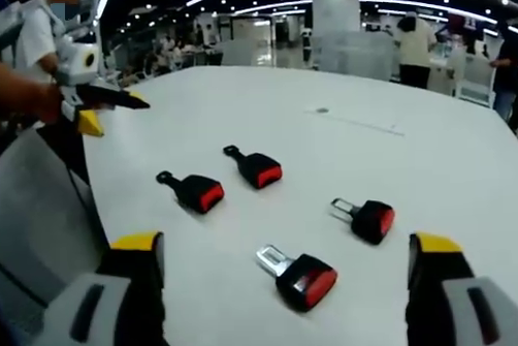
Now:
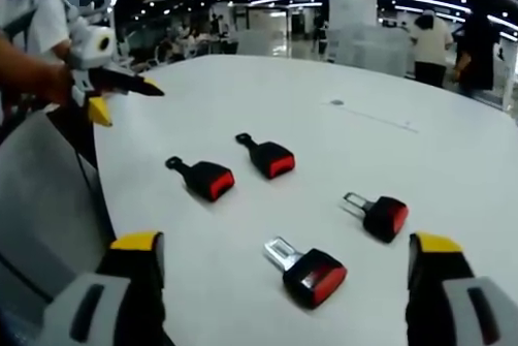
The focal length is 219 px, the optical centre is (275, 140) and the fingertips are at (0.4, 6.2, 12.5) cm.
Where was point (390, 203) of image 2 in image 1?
[376, 207]
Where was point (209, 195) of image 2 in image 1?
[200, 208]
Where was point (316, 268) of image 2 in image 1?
[307, 272]
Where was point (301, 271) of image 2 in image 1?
[293, 275]
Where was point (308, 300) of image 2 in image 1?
[300, 303]
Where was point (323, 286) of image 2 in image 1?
[315, 290]
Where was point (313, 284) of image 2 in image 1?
[305, 288]
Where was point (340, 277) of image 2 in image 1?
[330, 280]
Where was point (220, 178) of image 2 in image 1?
[210, 190]
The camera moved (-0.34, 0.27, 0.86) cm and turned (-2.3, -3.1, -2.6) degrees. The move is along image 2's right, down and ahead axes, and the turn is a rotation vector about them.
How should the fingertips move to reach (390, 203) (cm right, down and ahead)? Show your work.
Match in image 1: (376, 207)
Lens distortion: too large to triangulate
Estimated depth ≈ 23.2 cm
Right of the camera ≈ 14.0 cm
Down from the camera ≈ 7.7 cm
Offset = (right, down, depth) - fingertips = (14.0, 7.7, 23.2) - (0.4, 6.2, 12.5) = (13.6, 1.5, 10.7) cm
Between the fingers? no
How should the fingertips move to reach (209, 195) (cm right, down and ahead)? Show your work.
Match in image 1: (200, 208)
Lens distortion: small
Without the rotation = (200, 208) rotated by (2.3, 3.1, 2.6) degrees = (211, 194)
Shift in x = 211 - 209 = 2 px, too small to triangulate
Estimated depth ≈ 28.4 cm
Right of the camera ≈ -9.0 cm
Down from the camera ≈ 7.5 cm
Offset = (right, down, depth) - fingertips = (-9.0, 7.5, 28.4) - (0.4, 6.2, 12.5) = (-9.4, 1.3, 15.9) cm
Between the fingers? no
